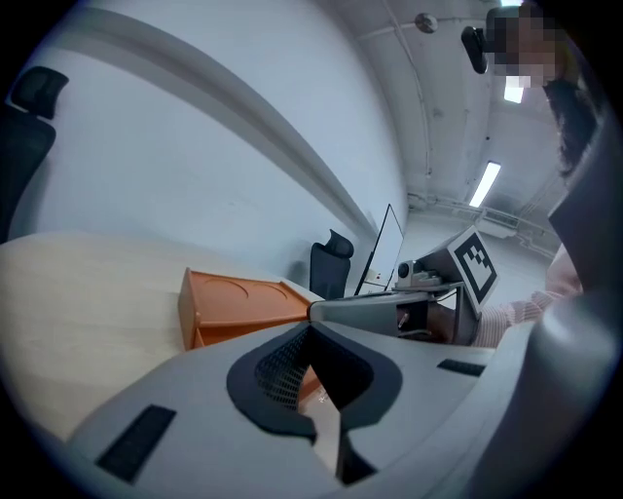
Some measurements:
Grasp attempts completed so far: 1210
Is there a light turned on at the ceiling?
Yes, a long ceiling light is on.
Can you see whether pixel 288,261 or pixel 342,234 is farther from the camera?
pixel 342,234
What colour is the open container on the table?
Orange.
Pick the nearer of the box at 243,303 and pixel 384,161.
box at 243,303
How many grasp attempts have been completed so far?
1210 grasp attempts.
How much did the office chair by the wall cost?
I can't tell the chair's price from the photo.
